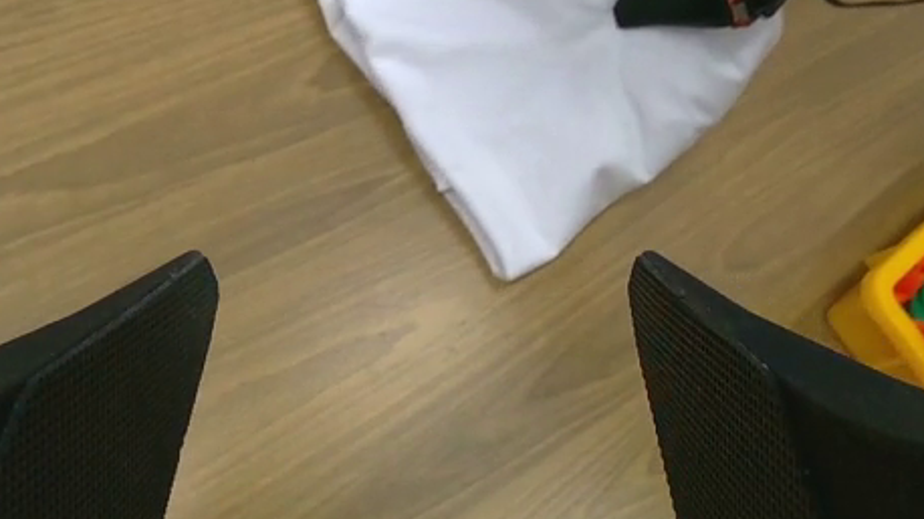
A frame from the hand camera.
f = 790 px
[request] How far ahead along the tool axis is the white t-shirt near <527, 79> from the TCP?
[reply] 0.25 metres
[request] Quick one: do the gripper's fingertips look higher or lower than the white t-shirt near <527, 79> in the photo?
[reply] lower
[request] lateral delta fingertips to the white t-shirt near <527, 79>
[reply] 0.05 metres right
